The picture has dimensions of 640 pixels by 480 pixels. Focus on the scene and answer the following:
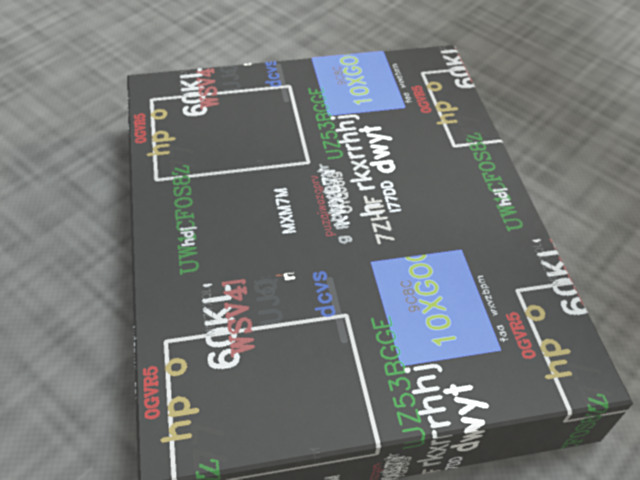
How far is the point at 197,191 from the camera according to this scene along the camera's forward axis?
0.20 m

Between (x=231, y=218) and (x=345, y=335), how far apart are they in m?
0.05

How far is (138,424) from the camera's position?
0.16 metres

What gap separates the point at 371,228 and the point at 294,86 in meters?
0.07

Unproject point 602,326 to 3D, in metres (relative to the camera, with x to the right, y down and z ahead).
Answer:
(0.083, 0.025, 0.206)

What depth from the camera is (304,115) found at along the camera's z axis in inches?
8.82

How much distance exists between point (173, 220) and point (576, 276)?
4.85 inches

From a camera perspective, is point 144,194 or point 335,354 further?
point 144,194

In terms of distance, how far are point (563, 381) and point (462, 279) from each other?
0.04 metres

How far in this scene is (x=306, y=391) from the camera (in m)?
0.16

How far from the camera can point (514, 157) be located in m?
0.25

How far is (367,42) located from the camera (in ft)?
0.95

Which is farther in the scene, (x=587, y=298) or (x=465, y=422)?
(x=587, y=298)

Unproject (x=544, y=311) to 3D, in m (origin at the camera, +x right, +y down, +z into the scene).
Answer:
(0.058, 0.018, 0.180)

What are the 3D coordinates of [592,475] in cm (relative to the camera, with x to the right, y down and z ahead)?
(6.9, 6.0, 17.8)

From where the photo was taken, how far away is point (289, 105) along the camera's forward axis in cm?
22.7

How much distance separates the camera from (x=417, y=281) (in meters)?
0.18

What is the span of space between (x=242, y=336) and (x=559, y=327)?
8.0cm

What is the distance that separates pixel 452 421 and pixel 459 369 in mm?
14

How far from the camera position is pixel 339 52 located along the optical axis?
0.28 metres

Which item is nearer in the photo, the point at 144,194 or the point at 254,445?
the point at 254,445
